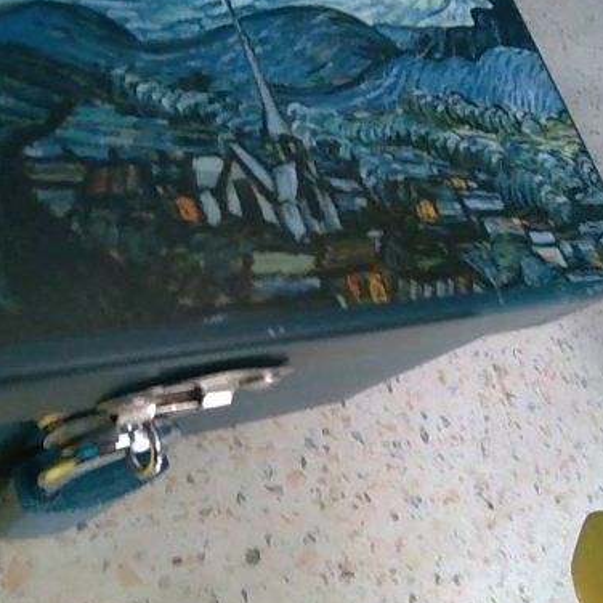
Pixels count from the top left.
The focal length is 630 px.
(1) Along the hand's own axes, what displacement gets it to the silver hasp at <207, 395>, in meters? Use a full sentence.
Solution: The move that takes the tool tip to the silver hasp at <207, 395>, in its own frame, is 0.006 m to the left, 0.033 m up and 0.009 m back.
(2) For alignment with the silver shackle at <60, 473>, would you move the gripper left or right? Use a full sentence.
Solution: To line up with the silver shackle at <60, 473>, the gripper must shift left.
